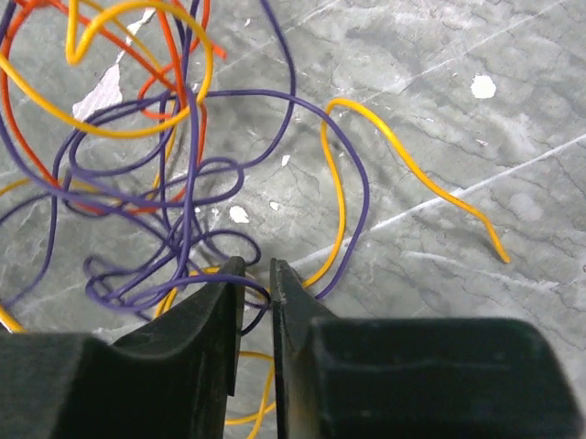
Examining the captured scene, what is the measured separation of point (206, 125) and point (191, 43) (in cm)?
3.1

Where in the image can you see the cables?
[152, 183]

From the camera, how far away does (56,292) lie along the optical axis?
19.2 centimetres

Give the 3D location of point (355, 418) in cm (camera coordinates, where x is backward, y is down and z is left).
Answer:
(-3.0, 1.5, -0.5)

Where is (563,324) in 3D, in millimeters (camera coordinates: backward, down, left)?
(-129, 33, -85)

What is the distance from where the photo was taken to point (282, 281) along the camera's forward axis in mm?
114

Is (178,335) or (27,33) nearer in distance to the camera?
(178,335)

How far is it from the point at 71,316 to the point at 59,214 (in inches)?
2.02

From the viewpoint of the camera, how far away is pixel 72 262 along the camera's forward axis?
18.6 centimetres

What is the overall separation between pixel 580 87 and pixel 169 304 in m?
0.166

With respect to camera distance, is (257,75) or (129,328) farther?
(129,328)

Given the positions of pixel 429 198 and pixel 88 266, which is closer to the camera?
pixel 429 198

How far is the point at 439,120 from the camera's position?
5.17 inches

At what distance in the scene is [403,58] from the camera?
0.132m

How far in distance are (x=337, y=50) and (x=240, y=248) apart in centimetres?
8.2

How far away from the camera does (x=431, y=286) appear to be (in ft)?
0.457

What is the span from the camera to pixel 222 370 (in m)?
0.094

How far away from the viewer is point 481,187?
130 millimetres
